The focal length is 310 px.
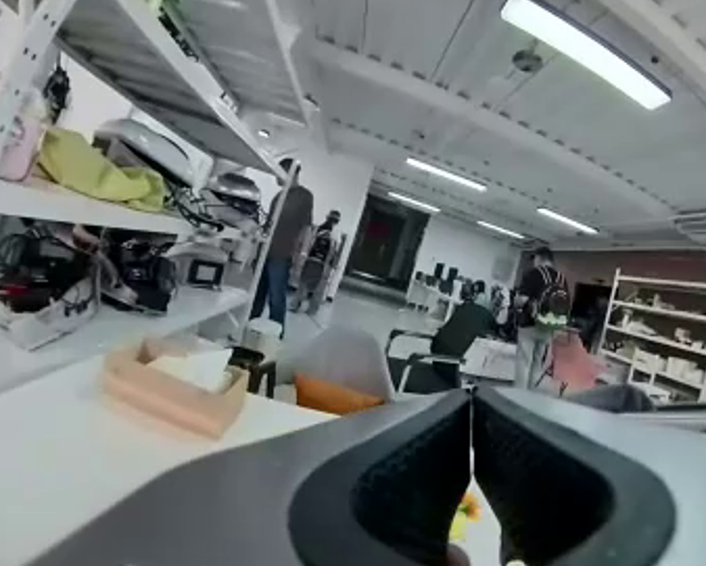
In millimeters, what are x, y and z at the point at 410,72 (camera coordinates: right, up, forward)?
(443, 2039, 2633)

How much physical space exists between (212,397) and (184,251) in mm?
1601

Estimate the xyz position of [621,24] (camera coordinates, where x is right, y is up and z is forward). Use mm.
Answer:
(1464, 1543, 1008)

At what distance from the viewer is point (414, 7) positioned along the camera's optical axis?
1.770m

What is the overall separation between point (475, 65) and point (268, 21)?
190.9 centimetres

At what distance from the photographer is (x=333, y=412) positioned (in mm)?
1260

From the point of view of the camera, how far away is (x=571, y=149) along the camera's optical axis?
2654 mm

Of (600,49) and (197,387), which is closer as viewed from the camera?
(197,387)

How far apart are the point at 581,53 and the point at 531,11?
0.386 m

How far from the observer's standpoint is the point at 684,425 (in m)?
0.109

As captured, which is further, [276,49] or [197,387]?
[276,49]

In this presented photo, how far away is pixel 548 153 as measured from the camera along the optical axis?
2734 mm

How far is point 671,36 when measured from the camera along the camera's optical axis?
76.7cm

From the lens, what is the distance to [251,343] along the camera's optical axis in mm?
2339

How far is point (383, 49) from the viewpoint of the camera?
244.2 cm

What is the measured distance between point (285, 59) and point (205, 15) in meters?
0.414

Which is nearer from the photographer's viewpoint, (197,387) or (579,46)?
(197,387)

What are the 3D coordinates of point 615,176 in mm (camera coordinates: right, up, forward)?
(3003, 1220, 2678)

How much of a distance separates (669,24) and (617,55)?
1.322ft

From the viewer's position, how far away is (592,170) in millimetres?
2706

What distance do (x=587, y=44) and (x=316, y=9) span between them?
88.89 inches
